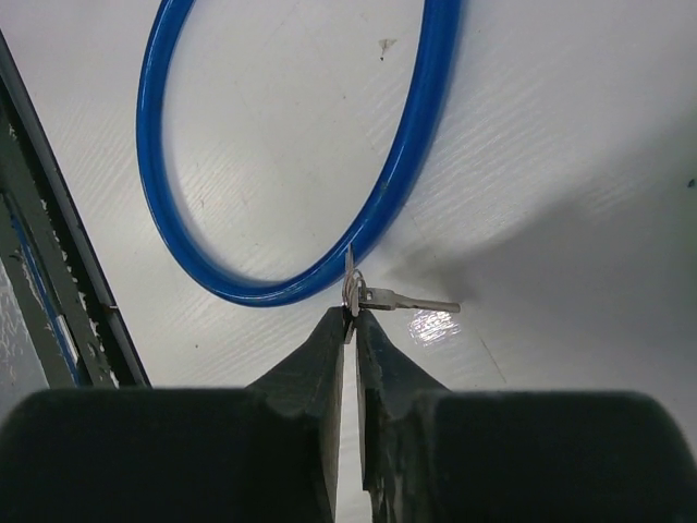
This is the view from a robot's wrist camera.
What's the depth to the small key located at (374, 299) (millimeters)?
164
